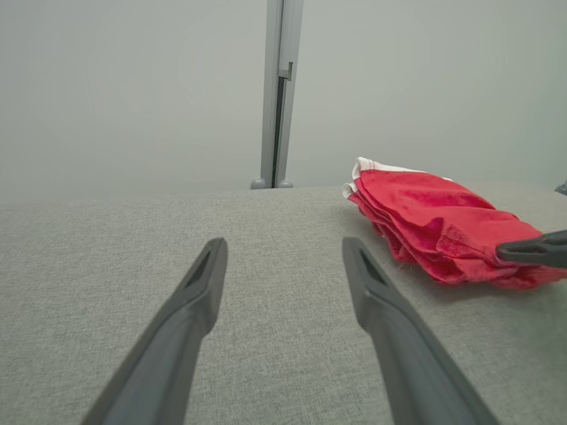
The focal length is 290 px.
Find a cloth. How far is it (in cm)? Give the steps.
Location: (442, 228)
Edges: (353, 180), (540, 284)
Apparent size = sqrt((540 - 353)^2 + (284 - 180)^2) = 214 px
Real size ≈ 18.6 cm
Distance = focal length * real size / apparent size = 290 * 18.6 / 214 = 25.2 cm
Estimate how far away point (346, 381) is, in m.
0.170
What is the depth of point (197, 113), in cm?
61.0
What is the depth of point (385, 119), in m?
0.716
